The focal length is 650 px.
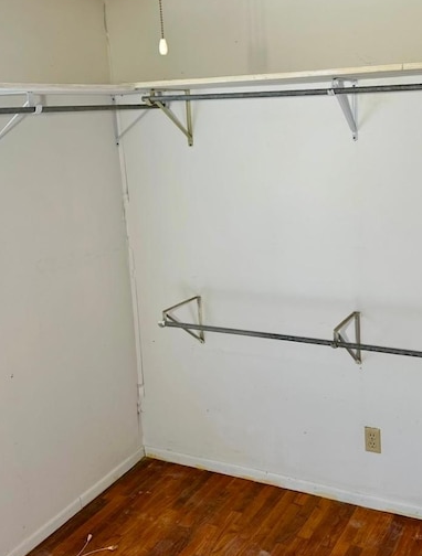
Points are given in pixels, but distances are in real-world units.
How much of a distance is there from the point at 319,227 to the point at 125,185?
1034mm

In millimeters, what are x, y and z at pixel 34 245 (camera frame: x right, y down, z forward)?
(-739, -141, 2804)

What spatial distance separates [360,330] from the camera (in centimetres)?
278

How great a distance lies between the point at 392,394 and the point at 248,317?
2.44 feet

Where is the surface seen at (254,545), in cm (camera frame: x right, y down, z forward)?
(19, 111, 278)

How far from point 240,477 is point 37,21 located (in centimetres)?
231

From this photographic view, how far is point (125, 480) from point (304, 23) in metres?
2.34

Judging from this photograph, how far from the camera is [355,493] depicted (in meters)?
2.98

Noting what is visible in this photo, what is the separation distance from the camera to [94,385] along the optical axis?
10.5 ft

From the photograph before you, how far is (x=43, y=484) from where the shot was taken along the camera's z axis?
2960mm

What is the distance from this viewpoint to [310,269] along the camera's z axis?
2841mm

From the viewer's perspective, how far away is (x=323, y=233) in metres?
2.77

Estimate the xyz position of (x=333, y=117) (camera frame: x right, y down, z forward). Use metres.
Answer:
(0.50, -0.66, 2.62)

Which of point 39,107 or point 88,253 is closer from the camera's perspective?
point 39,107

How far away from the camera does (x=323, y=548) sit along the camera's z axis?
272 centimetres

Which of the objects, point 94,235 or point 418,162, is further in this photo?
point 94,235

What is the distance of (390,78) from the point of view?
246 centimetres

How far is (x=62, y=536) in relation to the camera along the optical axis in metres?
2.98

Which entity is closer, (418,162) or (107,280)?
(418,162)

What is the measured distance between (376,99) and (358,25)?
32 cm

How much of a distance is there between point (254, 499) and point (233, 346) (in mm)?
711
